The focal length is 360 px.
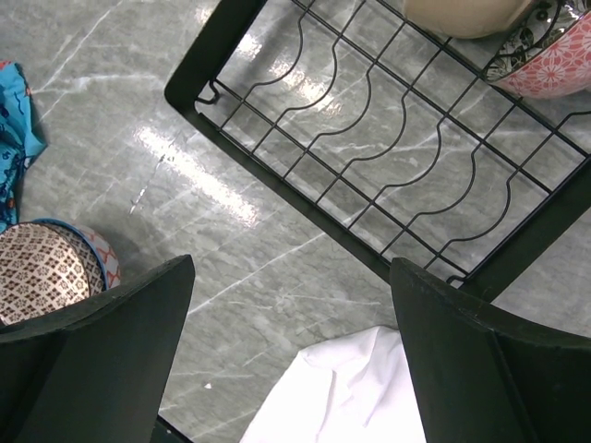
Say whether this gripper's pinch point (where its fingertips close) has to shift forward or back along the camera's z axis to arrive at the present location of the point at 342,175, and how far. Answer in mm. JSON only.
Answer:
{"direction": "forward", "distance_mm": 181}

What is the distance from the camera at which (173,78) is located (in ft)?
0.877

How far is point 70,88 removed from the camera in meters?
0.366

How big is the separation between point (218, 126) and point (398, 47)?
16.8 centimetres

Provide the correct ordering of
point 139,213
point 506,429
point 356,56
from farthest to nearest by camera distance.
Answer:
1. point 139,213
2. point 356,56
3. point 506,429

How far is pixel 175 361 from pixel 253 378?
0.089 m

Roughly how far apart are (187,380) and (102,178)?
0.236 m

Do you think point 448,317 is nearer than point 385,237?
Yes

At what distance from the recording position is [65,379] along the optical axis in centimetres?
7.1

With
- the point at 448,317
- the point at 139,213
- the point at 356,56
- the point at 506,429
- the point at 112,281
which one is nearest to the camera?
the point at 506,429

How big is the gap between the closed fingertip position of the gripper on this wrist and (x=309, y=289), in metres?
0.210

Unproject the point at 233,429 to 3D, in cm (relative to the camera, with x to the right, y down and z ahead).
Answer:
(-7.6, 23.1, 39.6)

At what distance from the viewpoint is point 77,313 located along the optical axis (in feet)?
0.282

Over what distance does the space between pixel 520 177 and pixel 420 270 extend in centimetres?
23.5

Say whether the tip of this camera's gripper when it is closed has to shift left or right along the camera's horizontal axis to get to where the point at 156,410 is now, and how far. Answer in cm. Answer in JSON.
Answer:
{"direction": "left", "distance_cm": 4.1}

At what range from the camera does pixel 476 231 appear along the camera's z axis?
0.315m

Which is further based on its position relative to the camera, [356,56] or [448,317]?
[356,56]

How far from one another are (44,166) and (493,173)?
1.469ft

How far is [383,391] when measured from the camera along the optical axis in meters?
0.312

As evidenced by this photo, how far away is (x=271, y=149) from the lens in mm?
338

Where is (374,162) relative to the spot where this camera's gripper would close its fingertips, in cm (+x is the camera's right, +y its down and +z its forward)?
(6.9, -6.9, 17.4)

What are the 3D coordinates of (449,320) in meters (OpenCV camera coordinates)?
(0.036, 0.025, 0.089)

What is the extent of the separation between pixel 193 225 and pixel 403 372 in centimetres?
24.3

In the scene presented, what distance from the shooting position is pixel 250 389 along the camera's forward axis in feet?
1.257

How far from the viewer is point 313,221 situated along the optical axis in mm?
332

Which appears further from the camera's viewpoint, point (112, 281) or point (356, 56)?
point (112, 281)

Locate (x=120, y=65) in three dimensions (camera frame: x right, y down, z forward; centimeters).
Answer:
(-17.9, -15.2, 35.3)
